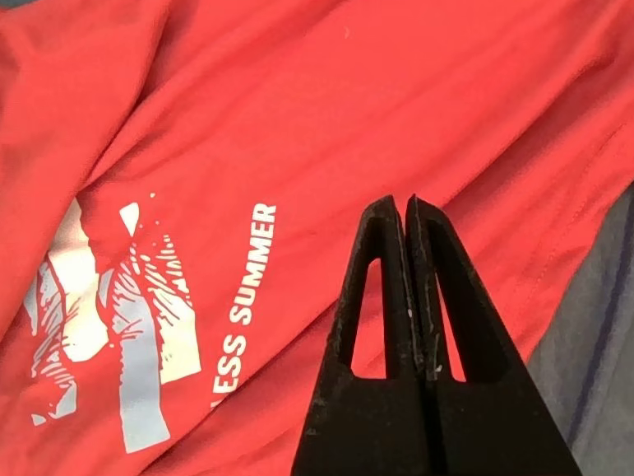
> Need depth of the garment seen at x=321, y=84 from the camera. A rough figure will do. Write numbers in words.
twenty-five centimetres
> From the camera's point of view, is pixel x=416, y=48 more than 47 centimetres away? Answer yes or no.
no
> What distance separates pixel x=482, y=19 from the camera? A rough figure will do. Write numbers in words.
twenty-four centimetres
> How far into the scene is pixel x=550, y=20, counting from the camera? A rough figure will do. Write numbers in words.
twenty-three centimetres
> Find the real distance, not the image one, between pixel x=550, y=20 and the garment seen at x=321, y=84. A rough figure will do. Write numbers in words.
eleven centimetres
